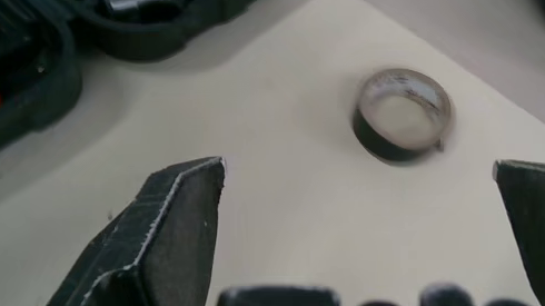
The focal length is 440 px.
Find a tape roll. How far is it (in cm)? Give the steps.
Location: (395, 84)
Opposite edges: (357, 103), (449, 129)
Apparent span = sqrt((449 - 357)^2 + (129 - 103)^2) = 96 px
Actual span: about 4.9 cm
Distance from the camera = focal length * actual span / apparent span = 440 * 4.9 / 96 = 22.5 cm
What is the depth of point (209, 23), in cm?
23.0
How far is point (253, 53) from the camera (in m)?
0.243
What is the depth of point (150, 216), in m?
0.066
